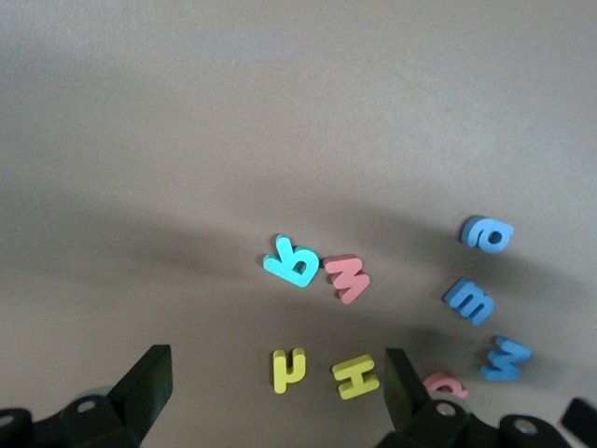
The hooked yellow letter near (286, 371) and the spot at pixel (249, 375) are 2.8 cm apart.
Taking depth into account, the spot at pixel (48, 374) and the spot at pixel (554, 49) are 39.7 cm apart.
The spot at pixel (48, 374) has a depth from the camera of 24.5 cm.
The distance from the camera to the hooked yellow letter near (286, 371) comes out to 27.0 cm.
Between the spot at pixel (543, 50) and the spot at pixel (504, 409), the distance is 29.6 cm.
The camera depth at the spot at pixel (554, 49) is 22.8 cm.
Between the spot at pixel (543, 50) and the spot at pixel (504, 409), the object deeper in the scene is the spot at pixel (504, 409).
